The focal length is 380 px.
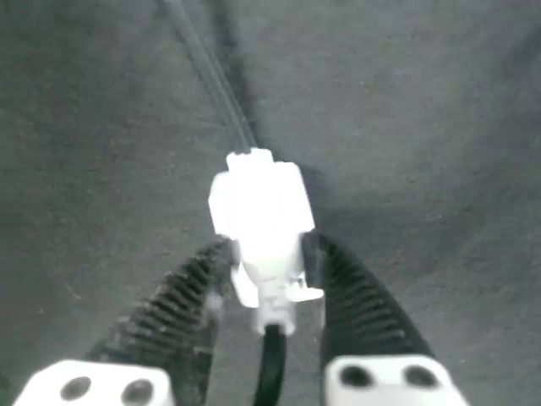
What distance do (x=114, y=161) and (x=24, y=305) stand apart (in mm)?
97

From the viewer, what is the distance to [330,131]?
10.9cm

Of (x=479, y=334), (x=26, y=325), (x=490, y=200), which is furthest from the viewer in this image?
(x=26, y=325)

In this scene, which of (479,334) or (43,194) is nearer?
(43,194)

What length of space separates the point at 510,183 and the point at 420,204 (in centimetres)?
2.5

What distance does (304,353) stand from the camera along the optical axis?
0.169 meters

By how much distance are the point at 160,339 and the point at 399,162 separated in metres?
0.080

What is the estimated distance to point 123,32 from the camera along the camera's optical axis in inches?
3.85

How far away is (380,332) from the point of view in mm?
89

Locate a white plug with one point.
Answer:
[258, 212]

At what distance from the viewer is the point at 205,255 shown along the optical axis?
4.50 inches

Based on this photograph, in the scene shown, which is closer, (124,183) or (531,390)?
(124,183)

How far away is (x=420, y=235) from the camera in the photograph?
0.127 m

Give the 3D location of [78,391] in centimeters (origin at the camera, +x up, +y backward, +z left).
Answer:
(-3.8, -7.5, 3.6)

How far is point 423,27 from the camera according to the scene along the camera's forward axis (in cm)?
9.3

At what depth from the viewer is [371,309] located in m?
0.096

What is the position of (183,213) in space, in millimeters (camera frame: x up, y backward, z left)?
(-6, -130, 28)

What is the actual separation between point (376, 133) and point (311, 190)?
1.03 inches

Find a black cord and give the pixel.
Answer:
[269,372]
